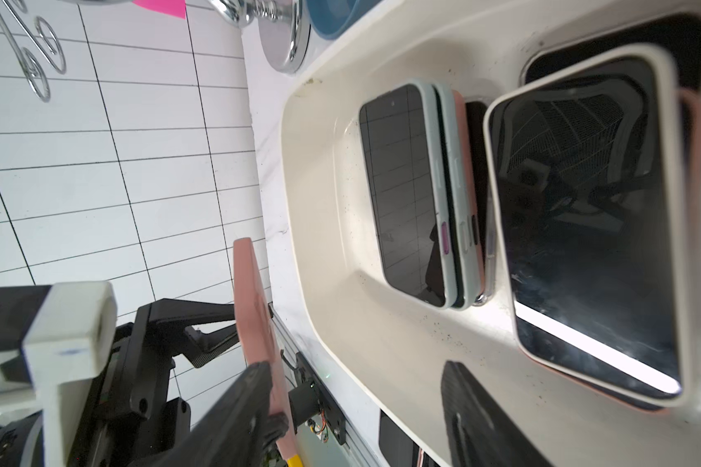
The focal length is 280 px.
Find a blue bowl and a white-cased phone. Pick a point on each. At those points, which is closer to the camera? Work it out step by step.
Blue bowl: at (343, 2), depth ≈ 30.0 cm
White-cased phone: at (583, 228), depth ≈ 13.7 cm
Depths: 13.7 < 30.0
Answer: white-cased phone
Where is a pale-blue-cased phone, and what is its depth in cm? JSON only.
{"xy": [403, 194], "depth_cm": 21.2}
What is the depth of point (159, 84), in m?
0.580
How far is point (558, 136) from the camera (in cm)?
13.5
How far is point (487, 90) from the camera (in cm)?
19.8
